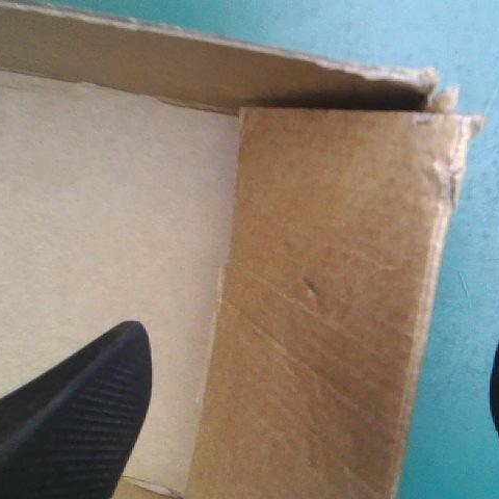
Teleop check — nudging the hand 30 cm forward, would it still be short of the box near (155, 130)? No
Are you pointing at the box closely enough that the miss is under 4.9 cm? No
